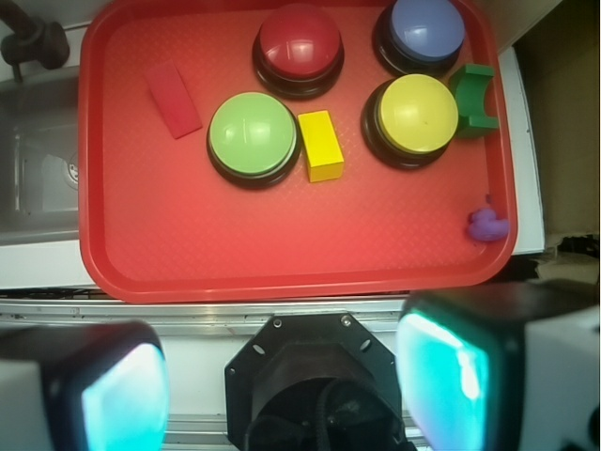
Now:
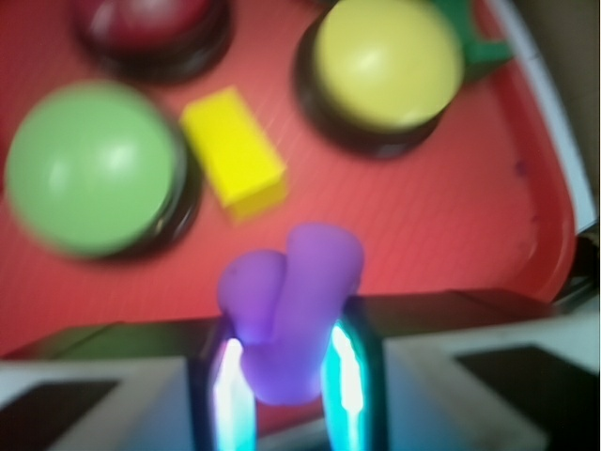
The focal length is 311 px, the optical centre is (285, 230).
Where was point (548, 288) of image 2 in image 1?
[484, 275]
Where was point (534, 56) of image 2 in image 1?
[527, 131]
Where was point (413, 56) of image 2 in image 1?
[430, 117]
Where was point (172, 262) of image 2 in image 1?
[269, 194]
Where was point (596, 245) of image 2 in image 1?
[536, 265]
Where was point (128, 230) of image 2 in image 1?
[260, 168]
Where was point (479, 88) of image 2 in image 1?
[475, 143]
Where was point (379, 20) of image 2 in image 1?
[417, 93]
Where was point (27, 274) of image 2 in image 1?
[189, 179]
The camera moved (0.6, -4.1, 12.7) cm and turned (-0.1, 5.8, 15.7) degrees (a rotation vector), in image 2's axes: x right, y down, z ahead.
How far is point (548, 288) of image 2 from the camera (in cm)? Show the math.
In image 1: (484, 275)
Lens distortion: too large to triangulate
Estimated depth ~ 17.0 cm
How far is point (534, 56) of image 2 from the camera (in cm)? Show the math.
In image 1: (527, 131)
Lens distortion: too large to triangulate
Estimated depth ~ 19.8 cm
